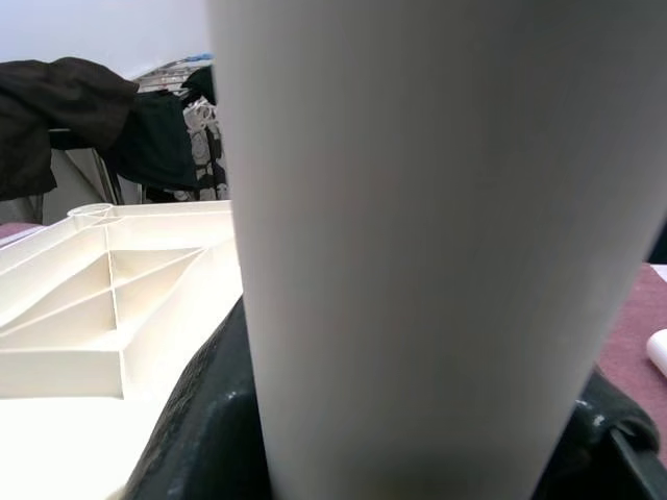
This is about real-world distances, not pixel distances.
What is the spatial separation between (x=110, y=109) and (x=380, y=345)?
0.945 meters

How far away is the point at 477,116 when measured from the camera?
0.125 ft

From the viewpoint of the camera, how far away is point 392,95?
0.126 feet

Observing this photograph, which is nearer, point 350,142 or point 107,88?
point 350,142

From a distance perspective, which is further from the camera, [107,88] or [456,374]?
[107,88]

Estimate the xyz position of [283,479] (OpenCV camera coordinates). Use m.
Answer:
(-0.007, 0.035, 0.061)

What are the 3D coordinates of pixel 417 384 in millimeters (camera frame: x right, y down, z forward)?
(10, 18, 52)

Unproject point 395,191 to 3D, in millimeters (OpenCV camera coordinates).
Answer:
(6, -5, 42)

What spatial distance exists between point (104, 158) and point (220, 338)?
3.227ft

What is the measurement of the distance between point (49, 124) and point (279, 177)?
37.48 inches

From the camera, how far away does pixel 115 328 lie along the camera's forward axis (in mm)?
279

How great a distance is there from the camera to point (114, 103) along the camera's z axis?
0.836 meters

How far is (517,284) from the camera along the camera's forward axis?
0.149 ft

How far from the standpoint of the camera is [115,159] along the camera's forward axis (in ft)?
3.015

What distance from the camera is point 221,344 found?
0.202 feet

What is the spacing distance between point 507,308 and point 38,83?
96.6cm

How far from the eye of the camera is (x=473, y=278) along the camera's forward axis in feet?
0.147

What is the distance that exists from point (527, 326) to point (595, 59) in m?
0.028

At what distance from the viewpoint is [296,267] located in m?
0.050

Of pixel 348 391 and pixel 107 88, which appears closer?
pixel 348 391
